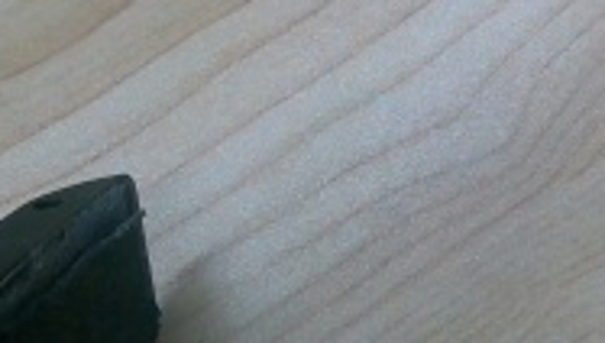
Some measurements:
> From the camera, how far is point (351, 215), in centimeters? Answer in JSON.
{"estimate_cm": 10.3}
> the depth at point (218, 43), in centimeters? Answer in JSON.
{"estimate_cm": 12.1}
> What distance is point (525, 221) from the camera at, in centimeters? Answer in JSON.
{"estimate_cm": 9.8}
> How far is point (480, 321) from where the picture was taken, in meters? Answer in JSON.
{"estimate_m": 0.093}
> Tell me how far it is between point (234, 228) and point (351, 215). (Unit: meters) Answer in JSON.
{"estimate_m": 0.017}
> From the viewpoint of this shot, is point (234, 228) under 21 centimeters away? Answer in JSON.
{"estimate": true}
